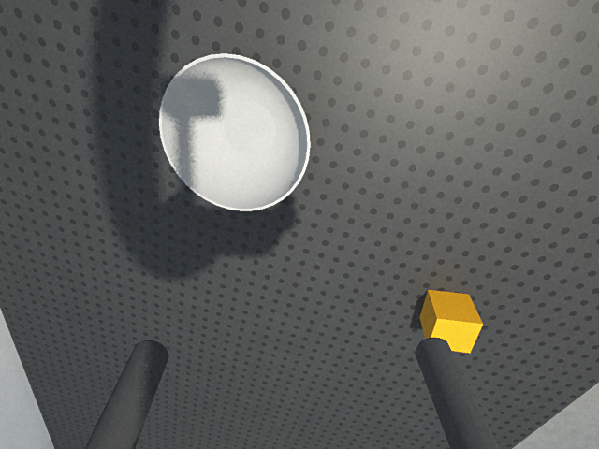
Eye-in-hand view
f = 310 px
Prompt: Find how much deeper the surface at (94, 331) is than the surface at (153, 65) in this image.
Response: The front-to-back separation from the surface at (153, 65) back to the surface at (94, 331) is 28.9 centimeters.

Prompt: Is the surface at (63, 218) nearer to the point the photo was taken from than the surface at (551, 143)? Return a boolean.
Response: False

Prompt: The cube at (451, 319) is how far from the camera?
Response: Along the camera's viewing axis, the cube at (451, 319) is 43.2 centimeters out.

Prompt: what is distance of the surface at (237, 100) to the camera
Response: As far as I can tell, the surface at (237, 100) is 37.9 centimeters from the camera.

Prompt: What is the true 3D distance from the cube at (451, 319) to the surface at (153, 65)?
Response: The segment joining the cube at (451, 319) and the surface at (153, 65) has a length of 51.4 centimeters.

